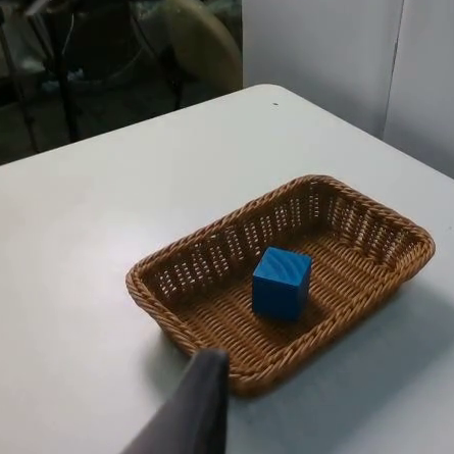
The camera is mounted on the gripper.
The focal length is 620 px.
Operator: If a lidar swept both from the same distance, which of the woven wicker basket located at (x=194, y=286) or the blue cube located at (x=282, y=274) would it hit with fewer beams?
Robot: The blue cube.
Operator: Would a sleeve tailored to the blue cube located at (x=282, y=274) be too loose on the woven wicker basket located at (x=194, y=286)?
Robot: No.
